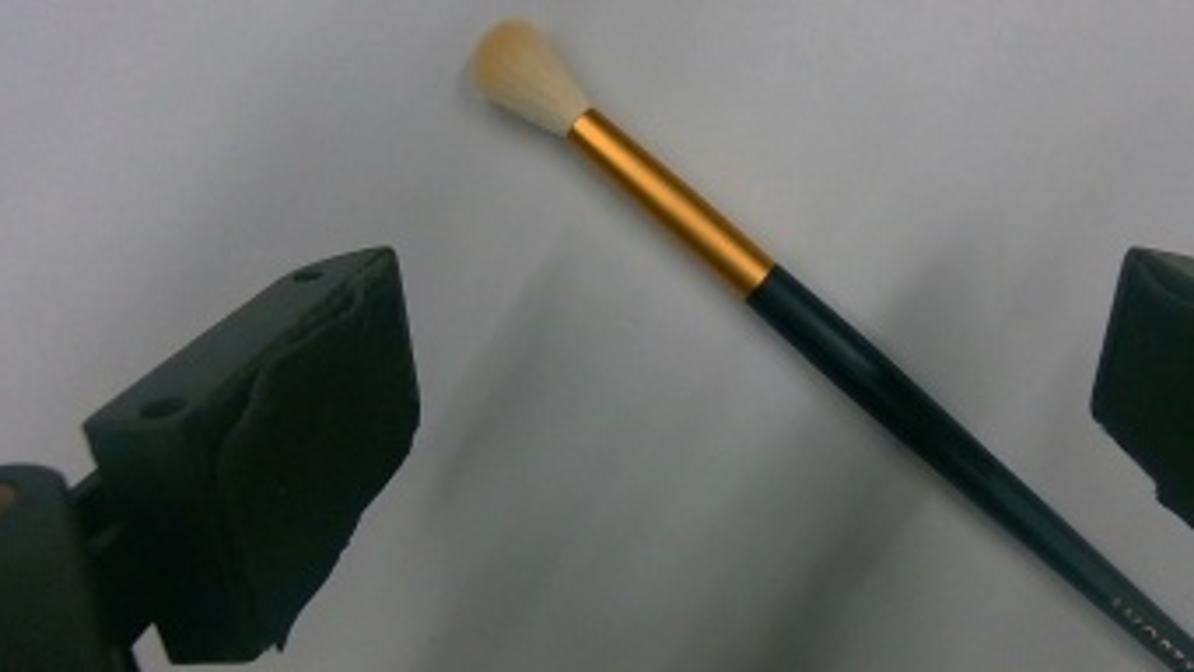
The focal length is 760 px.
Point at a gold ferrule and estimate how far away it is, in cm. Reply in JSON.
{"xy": [674, 204], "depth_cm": 11.3}
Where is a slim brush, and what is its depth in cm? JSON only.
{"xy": [519, 75], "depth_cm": 11.0}
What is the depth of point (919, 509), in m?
0.120
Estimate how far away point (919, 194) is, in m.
0.119
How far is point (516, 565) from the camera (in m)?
0.117
